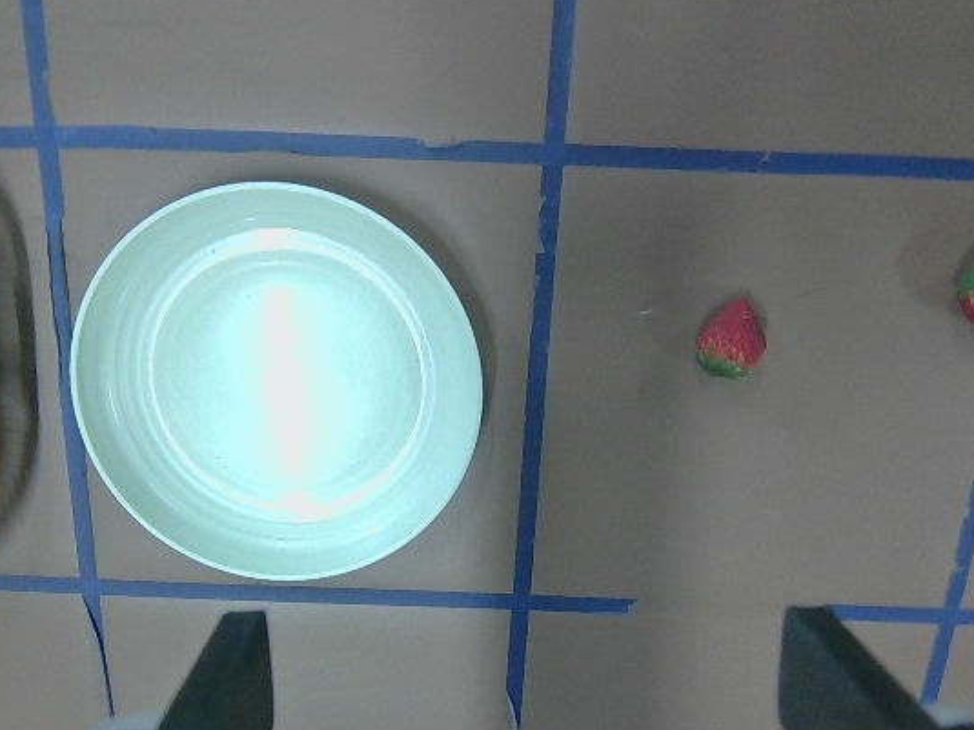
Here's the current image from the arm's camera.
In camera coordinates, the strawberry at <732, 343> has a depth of 397 millimeters.
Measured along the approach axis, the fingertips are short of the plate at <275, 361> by 268 millimeters.
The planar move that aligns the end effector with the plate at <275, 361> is 110 millimeters to the left and 14 millimeters up.
